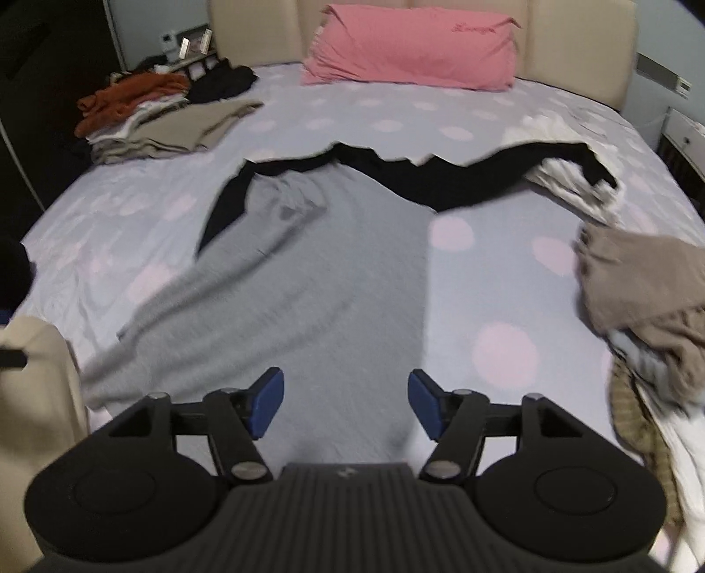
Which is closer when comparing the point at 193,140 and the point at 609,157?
the point at 609,157

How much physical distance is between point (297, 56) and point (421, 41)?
632 millimetres

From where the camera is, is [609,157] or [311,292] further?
[609,157]

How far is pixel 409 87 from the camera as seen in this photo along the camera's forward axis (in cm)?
82.6

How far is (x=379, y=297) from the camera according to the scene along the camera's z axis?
34.1 centimetres

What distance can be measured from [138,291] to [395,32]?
42.16 inches

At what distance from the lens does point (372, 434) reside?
255mm

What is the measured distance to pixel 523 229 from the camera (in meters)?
0.399

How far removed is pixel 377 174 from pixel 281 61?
1184mm

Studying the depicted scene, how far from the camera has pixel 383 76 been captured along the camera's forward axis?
0.888 metres

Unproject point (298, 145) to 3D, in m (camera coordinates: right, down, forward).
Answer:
(-0.100, -0.302, 0.605)

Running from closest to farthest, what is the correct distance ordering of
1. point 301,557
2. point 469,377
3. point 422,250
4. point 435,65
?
point 301,557 → point 469,377 → point 422,250 → point 435,65

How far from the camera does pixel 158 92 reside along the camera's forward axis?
70.9cm

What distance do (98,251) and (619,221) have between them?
865 millimetres

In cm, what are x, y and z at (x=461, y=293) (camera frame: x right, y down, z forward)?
(12.0, -0.4, 34.0)

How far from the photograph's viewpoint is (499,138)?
0.583m

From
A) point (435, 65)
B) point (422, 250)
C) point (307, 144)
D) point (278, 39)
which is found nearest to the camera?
point (422, 250)

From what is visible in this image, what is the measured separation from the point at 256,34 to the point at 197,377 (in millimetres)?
1523

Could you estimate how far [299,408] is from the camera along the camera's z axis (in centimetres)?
27.5

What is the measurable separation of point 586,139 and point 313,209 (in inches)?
21.80

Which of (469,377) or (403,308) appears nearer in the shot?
(469,377)

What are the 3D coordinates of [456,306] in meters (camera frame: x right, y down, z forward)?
(0.111, 0.011, 0.329)

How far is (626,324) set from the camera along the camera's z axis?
24.8cm
